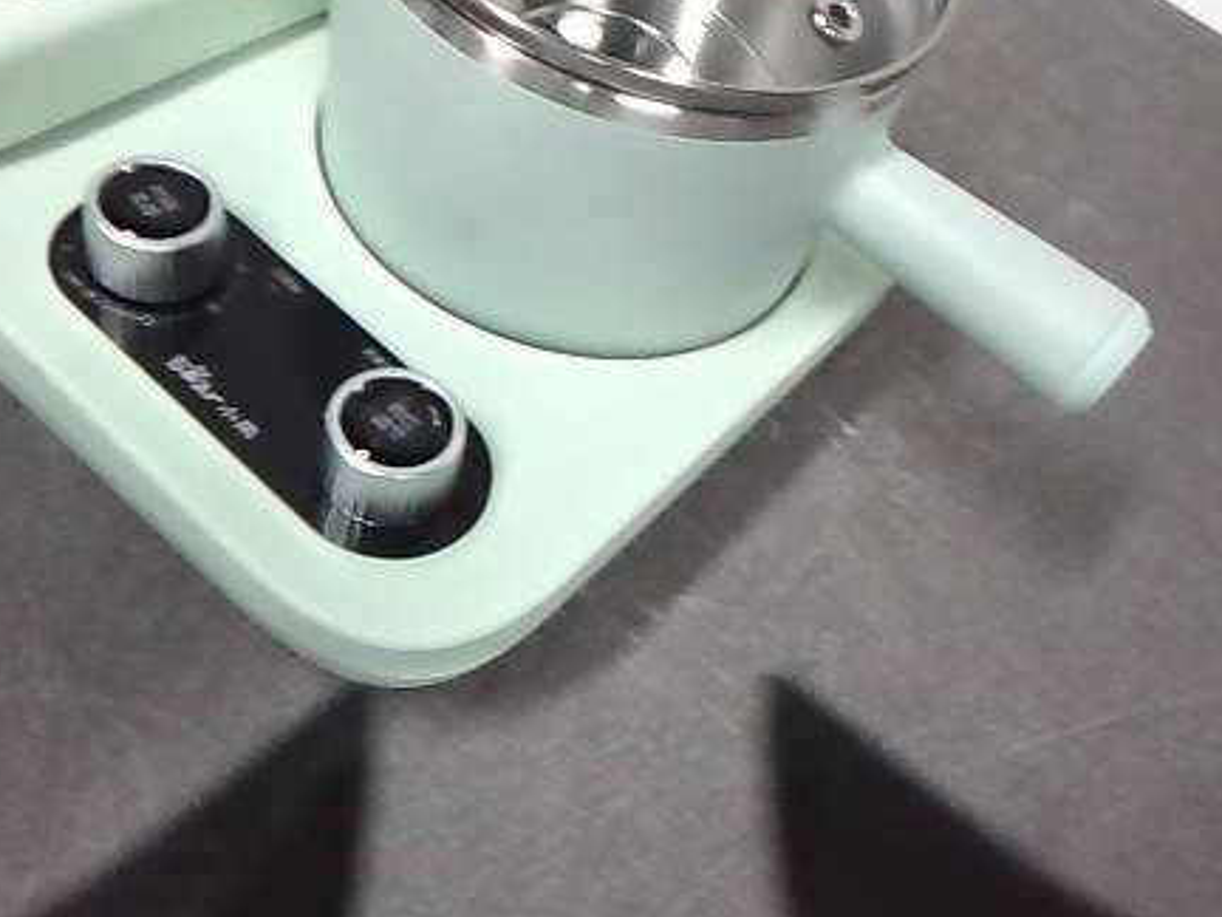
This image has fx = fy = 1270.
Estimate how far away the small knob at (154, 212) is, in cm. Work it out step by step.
Real span ≈ 3.7 cm
Opposite edges: (154, 159), (154, 304)
Span in pixels = 304 − 159 = 145 px
Depth = focal length × real span / span in pixels = 1270 × 3.7 / 145 = 32.4 cm
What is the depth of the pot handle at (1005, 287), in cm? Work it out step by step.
Real span ≈ 8.0 cm
Opposite edges: (853, 178), (1125, 373)
Span in pixels = √((1125 − 853)² + (373 − 178)²) = 335 px
Depth = focal length × real span / span in pixels = 1270 × 8.0 / 335 = 30.3 cm
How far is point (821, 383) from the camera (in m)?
0.437
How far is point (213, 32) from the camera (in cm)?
36.5
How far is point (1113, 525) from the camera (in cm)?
42.8
